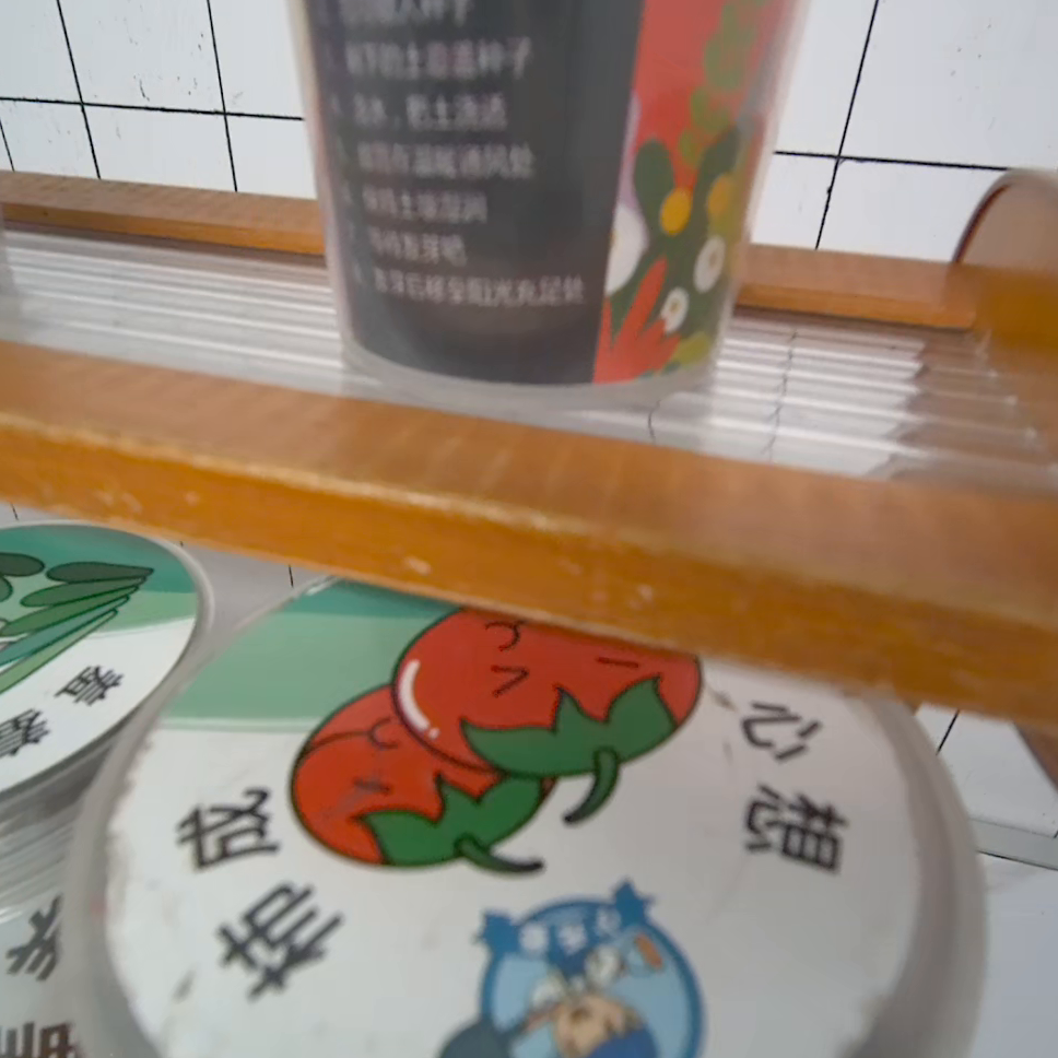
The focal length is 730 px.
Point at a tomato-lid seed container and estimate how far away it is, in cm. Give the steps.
Position in the image: (528, 923)
Endpoints: (69, 922), (981, 917)
Apparent size = √((981 − 69)² + (922 − 917)²) = 912 px
True size ≈ 7.4 cm
Depth = focal length × true size ÷ apparent size = 730 × 7.4 ÷ 912 = 5.9 cm
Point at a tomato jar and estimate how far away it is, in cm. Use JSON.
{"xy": [542, 98], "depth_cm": 6.7}
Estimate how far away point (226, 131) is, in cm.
34.4
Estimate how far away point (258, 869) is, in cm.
6.1
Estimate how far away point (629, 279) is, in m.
0.077
